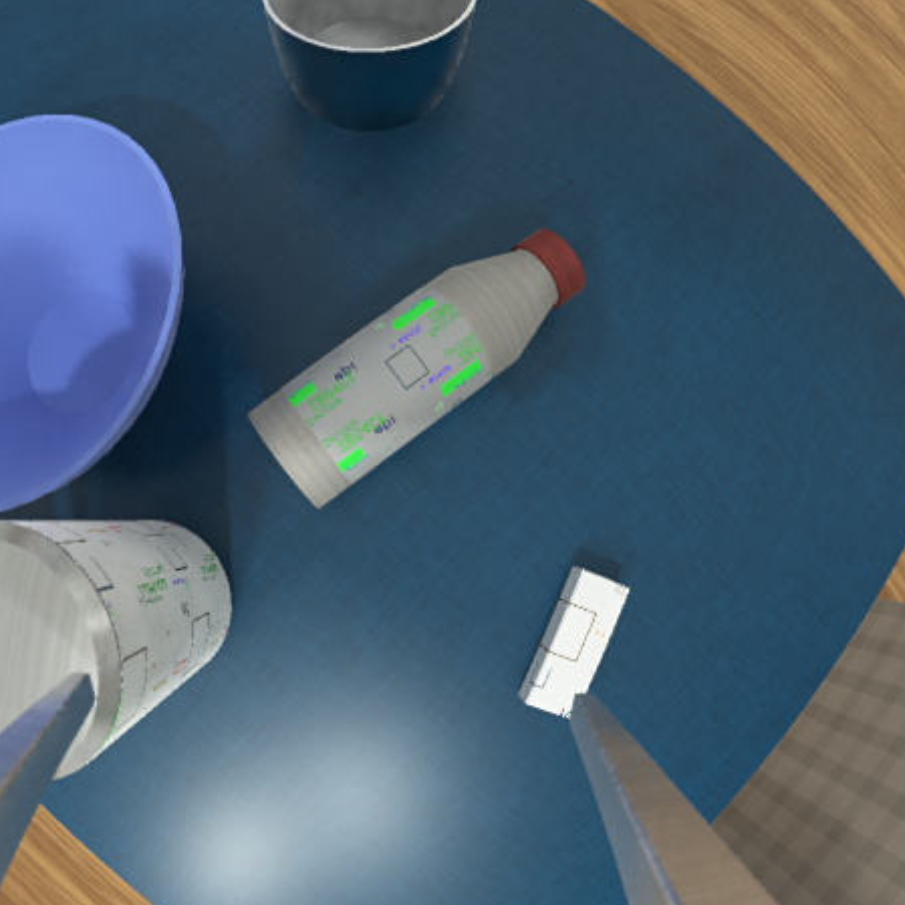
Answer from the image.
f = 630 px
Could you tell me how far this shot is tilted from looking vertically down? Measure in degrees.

9

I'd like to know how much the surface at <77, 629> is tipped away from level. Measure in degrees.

2

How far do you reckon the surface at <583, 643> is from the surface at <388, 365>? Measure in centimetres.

13.1

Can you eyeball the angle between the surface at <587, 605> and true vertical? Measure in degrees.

90

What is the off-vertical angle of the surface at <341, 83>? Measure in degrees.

3

